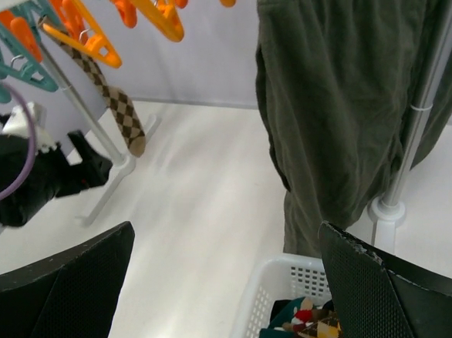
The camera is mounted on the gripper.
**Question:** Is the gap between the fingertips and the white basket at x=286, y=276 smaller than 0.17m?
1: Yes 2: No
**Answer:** 2

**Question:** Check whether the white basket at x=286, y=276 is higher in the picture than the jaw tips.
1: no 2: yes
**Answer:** 1

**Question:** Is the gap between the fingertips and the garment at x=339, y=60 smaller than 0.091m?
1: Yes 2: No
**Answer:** 2

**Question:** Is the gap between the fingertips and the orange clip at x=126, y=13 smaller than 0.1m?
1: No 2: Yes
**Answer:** 1

